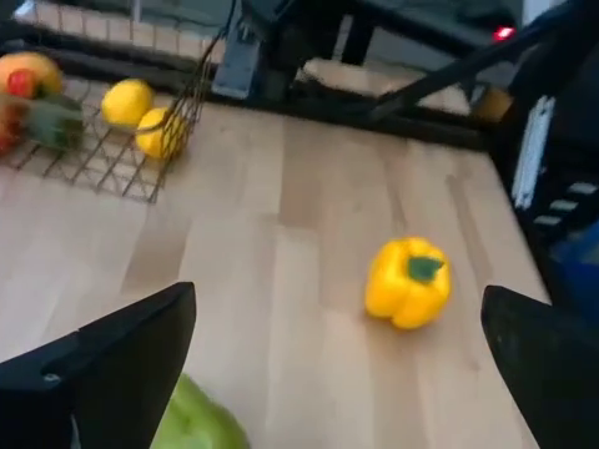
<question>How far does the point at (96, 127) lie from the point of view of this shot? I need it in millimeters. Roughly is fine. Answer in JSON.</question>
<answer>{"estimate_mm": 495}</answer>
<question>How far does the point at (75, 298) lie from the point of view of this shot? I need it in millimeters. Roughly is fine. Answer in JSON.</question>
<answer>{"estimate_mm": 356}</answer>
<question>How far does the point at (125, 321) lie from the point of view of this shot? I need it in millimeters. Roughly is fine. Answer in JSON.</question>
<answer>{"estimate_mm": 79}</answer>
<question>How far does the point at (137, 43) lie from the point of view of this shot? I need it in millimeters. Roughly is fine. Answer in JSON.</question>
<answer>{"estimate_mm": 612}</answer>
